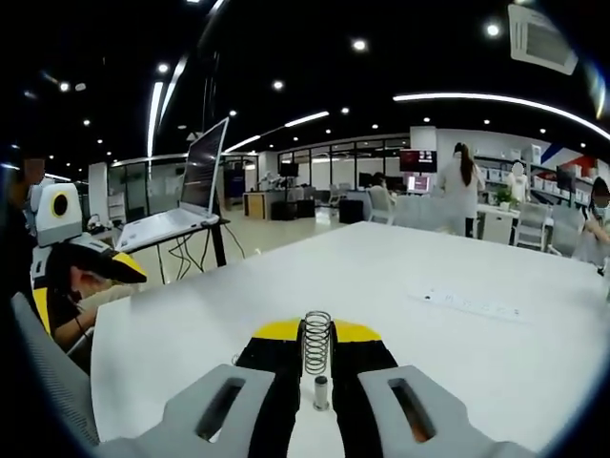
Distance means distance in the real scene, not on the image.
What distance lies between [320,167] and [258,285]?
5.749 m

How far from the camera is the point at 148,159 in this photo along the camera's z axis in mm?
4065

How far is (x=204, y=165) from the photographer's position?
0.459 metres

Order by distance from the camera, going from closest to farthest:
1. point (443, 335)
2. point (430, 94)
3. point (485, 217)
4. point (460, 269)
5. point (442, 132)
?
point (443, 335) < point (460, 269) < point (485, 217) < point (430, 94) < point (442, 132)

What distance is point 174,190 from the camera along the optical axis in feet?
16.007

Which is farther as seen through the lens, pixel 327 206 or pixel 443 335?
pixel 327 206

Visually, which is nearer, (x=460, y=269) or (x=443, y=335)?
(x=443, y=335)

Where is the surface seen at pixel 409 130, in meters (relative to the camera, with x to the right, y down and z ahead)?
(2.913, -3.117, 5.050)

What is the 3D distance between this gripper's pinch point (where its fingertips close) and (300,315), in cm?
21.9

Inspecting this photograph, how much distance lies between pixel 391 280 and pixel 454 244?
44.1 cm

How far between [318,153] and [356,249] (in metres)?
5.560

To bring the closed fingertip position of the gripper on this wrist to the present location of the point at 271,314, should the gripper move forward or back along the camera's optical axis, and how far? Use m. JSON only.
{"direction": "forward", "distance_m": 0.204}

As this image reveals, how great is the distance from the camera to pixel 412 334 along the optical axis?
0.258m

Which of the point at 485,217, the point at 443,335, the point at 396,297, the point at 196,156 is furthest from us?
the point at 485,217

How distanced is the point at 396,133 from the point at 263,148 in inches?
157.87

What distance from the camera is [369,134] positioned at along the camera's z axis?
5392mm

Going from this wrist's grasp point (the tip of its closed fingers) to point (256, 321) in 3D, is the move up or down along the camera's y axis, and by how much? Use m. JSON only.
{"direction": "down", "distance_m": 0.086}

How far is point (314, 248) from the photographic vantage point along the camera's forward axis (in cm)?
68.0

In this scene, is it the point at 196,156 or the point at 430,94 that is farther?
the point at 430,94

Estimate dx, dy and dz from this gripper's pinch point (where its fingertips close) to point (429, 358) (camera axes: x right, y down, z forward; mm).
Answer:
(155, 109, 77)

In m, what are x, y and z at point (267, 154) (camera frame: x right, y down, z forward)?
(-1.348, -2.330, 5.531)

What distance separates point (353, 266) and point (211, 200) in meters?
0.391

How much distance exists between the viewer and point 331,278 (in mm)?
464

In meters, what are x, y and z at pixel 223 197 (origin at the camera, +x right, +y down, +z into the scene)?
(-2.662, -1.075, 5.526)

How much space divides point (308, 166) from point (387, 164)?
2.378m

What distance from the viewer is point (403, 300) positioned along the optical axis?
35.3 centimetres

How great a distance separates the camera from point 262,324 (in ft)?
0.984
